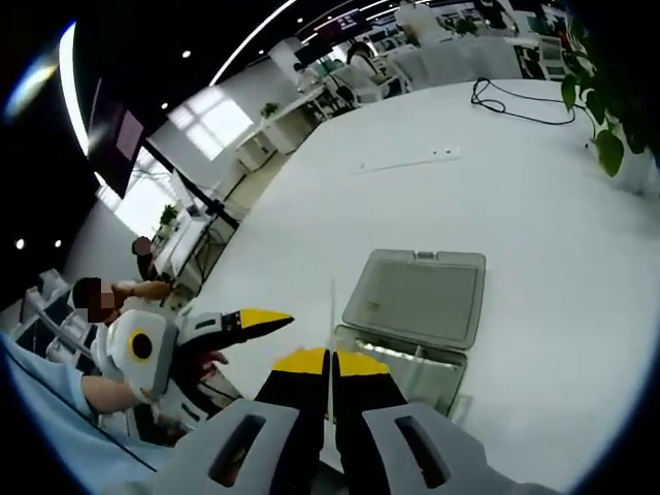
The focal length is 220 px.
Please verify whether the lens is less than 730 centimetres from pixel (347,108). Reply YES or NO. -> YES.
Does pixel (262,297) or pixel (296,309) sit farther from the camera? -> Pixel (262,297).
how far is pixel (254,96) from pixel (296,309) in real life
A rough figure will do. Spell it out. -> Five hundred ninety-seven centimetres.
Compute the depth difference, pixel (254,96) minus pixel (256,258). A rough figure will do. Spell it out. -> Three hundred seventy-three centimetres.
